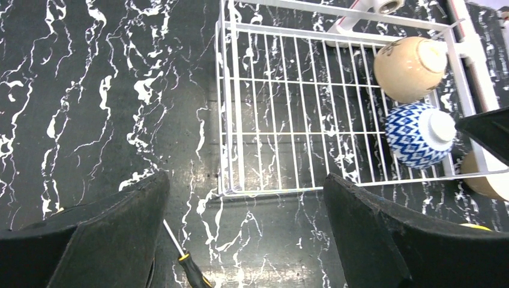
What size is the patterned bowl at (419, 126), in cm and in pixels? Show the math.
Actual span ~ 10.3 cm
Edge pixels: (410, 166), (426, 104)
Span in pixels = sqrt((426 - 410)**2 + (166 - 104)**2) = 64 px
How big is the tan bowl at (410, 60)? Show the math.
Actual span ~ 10.3 cm
Edge pixels: (392, 42), (429, 92)
Span in pixels = sqrt((429 - 392)**2 + (92 - 42)**2) = 62 px
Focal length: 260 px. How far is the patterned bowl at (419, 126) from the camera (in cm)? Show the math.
Depth = focal length * actual span / span in pixels = 260 * 10.3 / 64 = 41.8 cm
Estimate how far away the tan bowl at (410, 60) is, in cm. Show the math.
Depth = focal length * actual span / span in pixels = 260 * 10.3 / 62 = 43.2 cm
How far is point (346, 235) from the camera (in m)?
0.116
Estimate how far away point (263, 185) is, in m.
0.402
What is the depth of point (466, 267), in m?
0.054
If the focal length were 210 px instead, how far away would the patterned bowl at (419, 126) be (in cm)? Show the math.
Depth = focal length * actual span / span in pixels = 210 * 10.3 / 64 = 33.8 cm
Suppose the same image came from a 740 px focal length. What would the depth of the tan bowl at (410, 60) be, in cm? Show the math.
Depth = focal length * actual span / span in pixels = 740 * 10.3 / 62 = 122.9 cm
